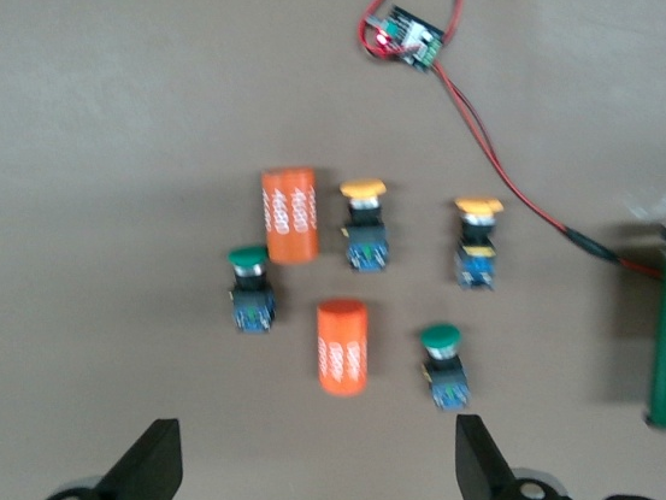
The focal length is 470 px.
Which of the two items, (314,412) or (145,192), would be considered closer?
(145,192)

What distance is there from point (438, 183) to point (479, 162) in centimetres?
4.1

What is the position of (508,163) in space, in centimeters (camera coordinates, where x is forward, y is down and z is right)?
(41.0, -7.7, 15.7)

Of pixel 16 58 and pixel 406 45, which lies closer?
pixel 406 45

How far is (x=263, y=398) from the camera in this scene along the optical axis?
503 mm

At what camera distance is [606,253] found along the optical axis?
417 millimetres

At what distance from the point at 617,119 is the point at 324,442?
0.43 meters

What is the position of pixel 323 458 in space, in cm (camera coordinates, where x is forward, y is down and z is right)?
(51.5, 23.1, -1.1)

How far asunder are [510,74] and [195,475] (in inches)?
20.98

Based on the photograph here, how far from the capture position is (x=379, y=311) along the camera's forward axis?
46.4 cm

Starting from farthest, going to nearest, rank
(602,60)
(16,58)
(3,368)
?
(3,368), (16,58), (602,60)

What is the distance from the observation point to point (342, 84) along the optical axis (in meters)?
0.41

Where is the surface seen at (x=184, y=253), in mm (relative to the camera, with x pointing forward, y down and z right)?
(467, 4, -146)

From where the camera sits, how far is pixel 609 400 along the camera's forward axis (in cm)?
45.9

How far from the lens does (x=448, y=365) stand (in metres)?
0.44

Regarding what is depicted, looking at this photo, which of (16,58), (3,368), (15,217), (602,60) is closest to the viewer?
(602,60)

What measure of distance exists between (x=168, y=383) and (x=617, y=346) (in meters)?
0.46

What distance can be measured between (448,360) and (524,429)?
0.423 ft

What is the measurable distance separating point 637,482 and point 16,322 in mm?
686

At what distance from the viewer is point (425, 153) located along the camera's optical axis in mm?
416

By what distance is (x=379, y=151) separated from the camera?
42.0cm

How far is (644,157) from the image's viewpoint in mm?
394

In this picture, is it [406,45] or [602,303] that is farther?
[602,303]
